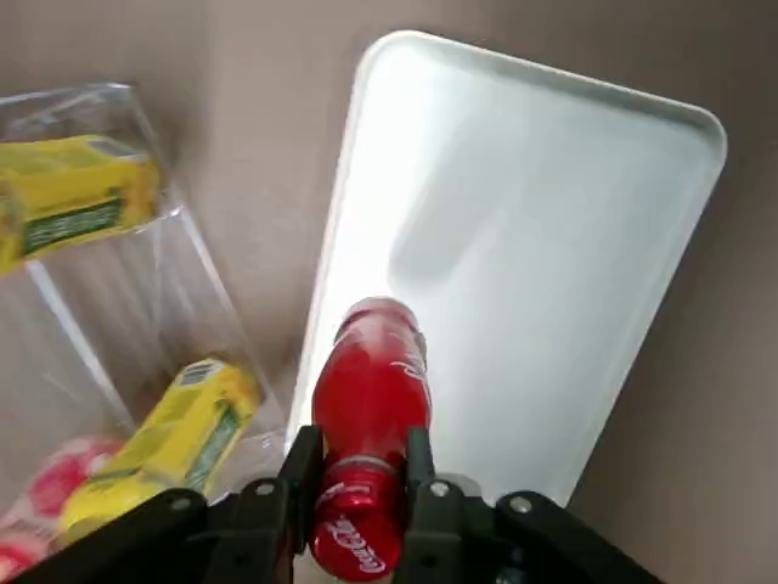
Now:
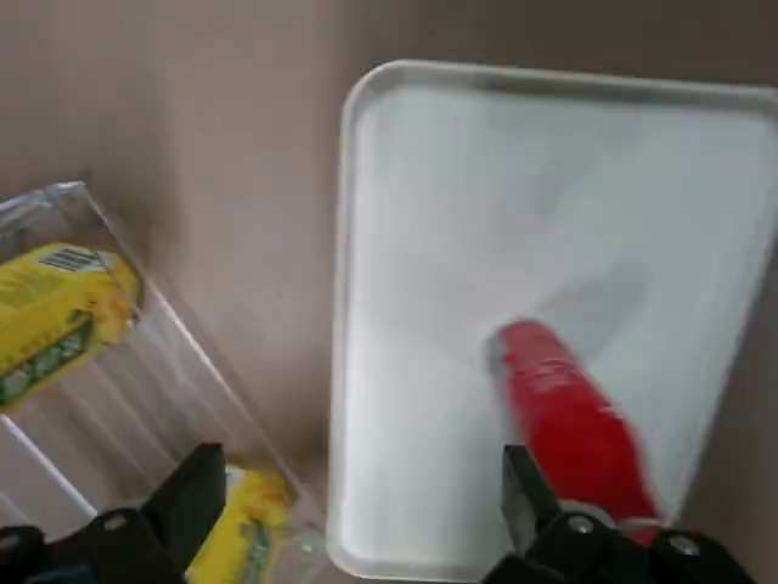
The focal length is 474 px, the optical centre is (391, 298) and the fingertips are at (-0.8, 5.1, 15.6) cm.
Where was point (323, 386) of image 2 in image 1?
[303, 303]
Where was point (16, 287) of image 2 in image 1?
[69, 155]
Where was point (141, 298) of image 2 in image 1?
[162, 196]
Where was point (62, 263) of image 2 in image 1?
[102, 149]
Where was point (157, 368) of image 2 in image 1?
[164, 262]
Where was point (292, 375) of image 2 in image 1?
[279, 289]
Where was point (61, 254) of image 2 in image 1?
[101, 143]
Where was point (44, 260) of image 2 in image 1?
[87, 144]
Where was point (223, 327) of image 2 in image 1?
[226, 236]
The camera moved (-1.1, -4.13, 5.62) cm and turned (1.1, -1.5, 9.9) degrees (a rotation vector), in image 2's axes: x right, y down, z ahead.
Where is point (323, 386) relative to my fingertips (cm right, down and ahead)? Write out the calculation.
In image 1: (303, 303)
Lens distortion: small
With the camera's turn undone = (303, 303) rotated by (-1.1, 1.5, -9.9) degrees = (319, 326)
Parallax in y = 326 - 386 = -60 px
Pixels from centre = 326 - 298 = 28 px
Depth = (focal length * move down - pixels from centre * move ahead) / parallax = (474 * (-4.13) - 28 * 5.62) / (-60) = (-1957.62 - 157.36) / (-60) = -2114.98 / (-60) = 35.2 cm
Right of the camera = (x - centre x) * depth / focal length = (323 - 391) * 35.2 / 474 = -5.0 cm
Down from the camera = (y - centre y) * depth / focal length = (386 - 298) * 35.2 / 474 = 6.5 cm
Offset = (right, down, depth) - fingertips = (-5.0, 6.5, 35.2) - (-0.8, 5.1, 15.6) = (-4.2, 1.4, 19.6) cm
Is that point where the fingertips would close? no
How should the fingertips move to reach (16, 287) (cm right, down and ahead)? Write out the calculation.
In image 1: (69, 155)
Lens distortion: small
With the camera's turn undone = (69, 155) rotated by (-1.1, 1.5, -9.9) degrees = (70, 222)
Parallax in y = 222 - 287 = -65 px
Pixels from centre = 222 - 298 = -76 px
Depth = (focal length * move down - pixels from centre * move ahead) / parallax = (474 * (-4.13) - (-76) * 5.62) / (-65) = (-1957.62 - (-427.12)) / (-65) = -1530.5 / (-65) = 23.5 cm
Right of the camera ≈ -18.8 cm
Down from the camera ≈ -0.6 cm
Offset = (right, down, depth) - fingertips = (-18.8, -0.6, 23.5) - (-0.8, 5.1, 15.6) = (-18.0, -5.7, 7.9) cm
Is that point where the fingertips would close? no
